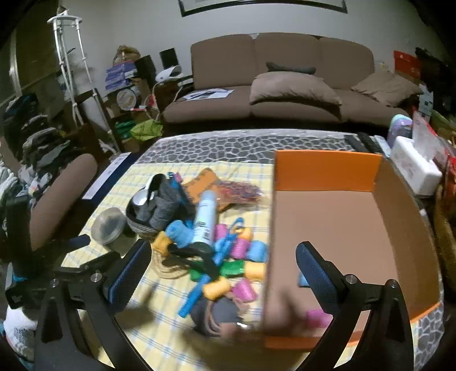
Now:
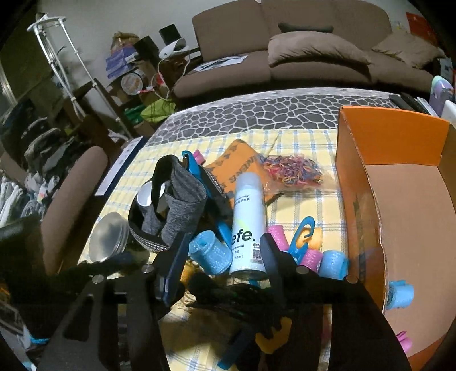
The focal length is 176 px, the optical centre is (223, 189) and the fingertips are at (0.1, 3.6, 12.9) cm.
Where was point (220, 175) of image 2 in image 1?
[191, 191]
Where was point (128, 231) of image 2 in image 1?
[125, 221]
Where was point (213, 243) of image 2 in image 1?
[181, 227]
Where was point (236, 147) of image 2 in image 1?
[205, 173]
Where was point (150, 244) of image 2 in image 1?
[141, 227]
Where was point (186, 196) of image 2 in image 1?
[169, 199]
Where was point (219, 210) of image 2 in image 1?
[186, 211]
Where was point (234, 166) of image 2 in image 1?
[201, 186]
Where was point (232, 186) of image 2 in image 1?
[198, 199]
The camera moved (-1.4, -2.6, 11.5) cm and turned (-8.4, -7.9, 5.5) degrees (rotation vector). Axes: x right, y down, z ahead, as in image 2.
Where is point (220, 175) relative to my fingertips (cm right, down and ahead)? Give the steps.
In image 1: (191, 191)
Lens distortion: small
Without the rotation = (191, 191) rotated by (8.4, 7.9, -5.5) degrees = (215, 167)
Shift in y = 167 - 175 = -8 px, too small to triangulate
Depth by eye ~ 26.8 cm
Right of the camera ~ -0.6 cm
Down from the camera ~ -2.2 cm
Offset = (right, down, depth) - fingertips = (-0.6, -2.2, 26.8) - (0.1, 3.6, 12.9) = (-0.7, -5.8, 13.9) cm
Between the fingers? no
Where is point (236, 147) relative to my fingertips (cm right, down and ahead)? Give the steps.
In image 1: (205, 173)
Lens distortion: small
Without the rotation = (205, 173) rotated by (8.4, 7.9, -5.5) degrees = (226, 147)
Shift in x = 226 - 236 = -10 px
Pixels from centre = 226 - 223 = 3 px
Depth = (focal length * move right - pixels from centre * move ahead) / shift = (176 * (-1.4) - 3 * 11.5) / (-10) = (-246.4 - 34.5) / (-10) = -280.9 / (-10) = 28.1 cm
Right of the camera ~ 2.0 cm
Down from the camera ~ -7.0 cm
Offset = (right, down, depth) - fingertips = (2.0, -7.0, 28.1) - (0.1, 3.6, 12.9) = (1.9, -10.6, 15.2) cm
Between the fingers? no
